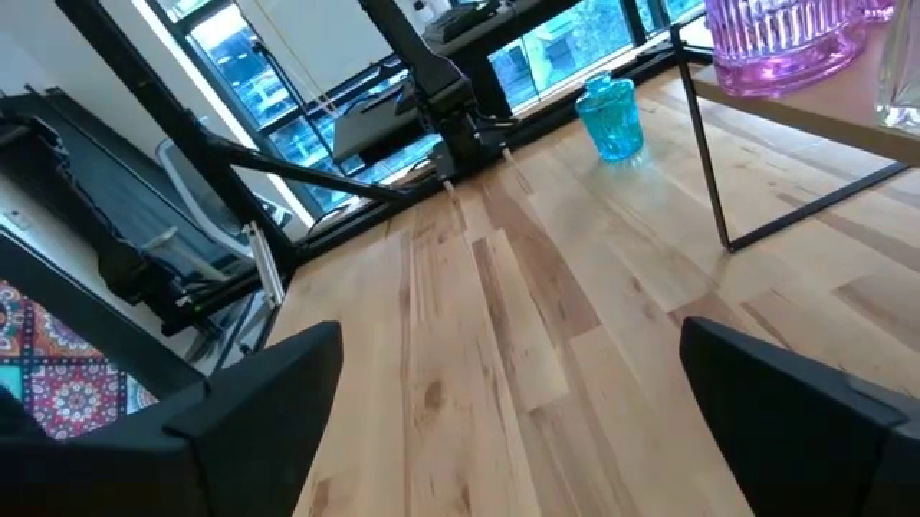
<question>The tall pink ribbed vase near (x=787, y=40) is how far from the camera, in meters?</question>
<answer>About 0.22 meters.</answer>
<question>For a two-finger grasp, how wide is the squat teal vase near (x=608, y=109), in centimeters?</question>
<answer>About 6 centimeters.</answer>
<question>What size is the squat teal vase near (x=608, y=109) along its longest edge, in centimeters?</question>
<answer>About 10 centimeters.</answer>
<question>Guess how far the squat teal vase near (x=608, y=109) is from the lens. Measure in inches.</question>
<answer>About 21 inches.</answer>
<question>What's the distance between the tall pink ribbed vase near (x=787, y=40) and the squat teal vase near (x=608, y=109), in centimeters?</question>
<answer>About 33 centimeters.</answer>
